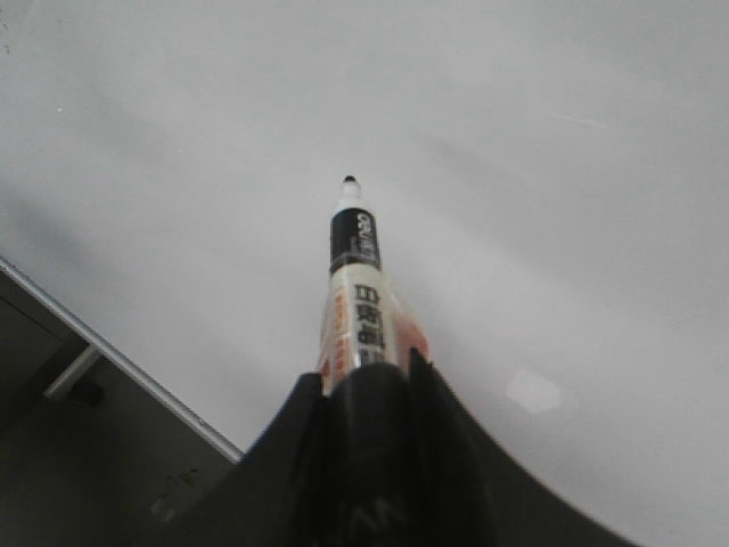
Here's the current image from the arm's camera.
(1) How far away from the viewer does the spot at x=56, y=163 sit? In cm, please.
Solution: It's 45.3 cm away.
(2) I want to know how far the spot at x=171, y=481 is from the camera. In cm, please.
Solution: I'd estimate 114.4 cm.
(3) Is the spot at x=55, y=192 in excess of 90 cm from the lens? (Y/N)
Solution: N
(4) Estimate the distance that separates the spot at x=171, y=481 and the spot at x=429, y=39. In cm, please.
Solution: Roughly 111.8 cm in a straight line.
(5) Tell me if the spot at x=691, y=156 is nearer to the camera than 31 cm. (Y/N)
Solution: Y
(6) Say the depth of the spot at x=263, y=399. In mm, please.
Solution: About 408 mm from the camera.
